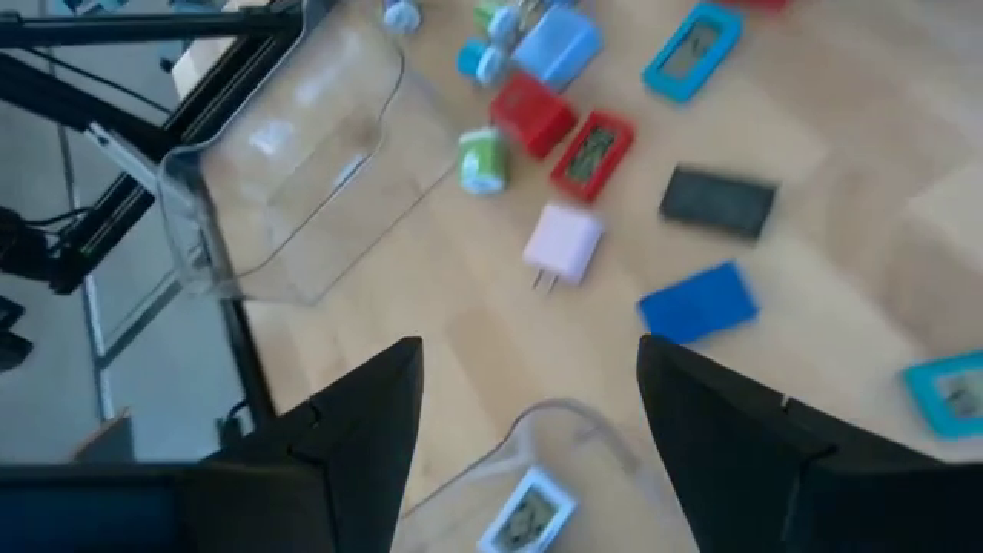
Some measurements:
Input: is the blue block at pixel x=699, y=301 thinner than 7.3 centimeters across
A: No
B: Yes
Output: B
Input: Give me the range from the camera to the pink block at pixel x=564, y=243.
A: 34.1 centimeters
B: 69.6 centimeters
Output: A
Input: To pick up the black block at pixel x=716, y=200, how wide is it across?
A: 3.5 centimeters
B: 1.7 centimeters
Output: A
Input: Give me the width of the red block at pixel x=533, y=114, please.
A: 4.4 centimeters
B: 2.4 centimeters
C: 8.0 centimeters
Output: A
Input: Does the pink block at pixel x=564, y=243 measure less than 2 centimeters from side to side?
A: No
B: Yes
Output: A
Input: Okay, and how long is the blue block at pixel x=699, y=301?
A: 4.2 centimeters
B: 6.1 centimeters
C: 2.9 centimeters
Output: B
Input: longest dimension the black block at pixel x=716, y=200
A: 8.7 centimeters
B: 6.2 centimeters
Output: B
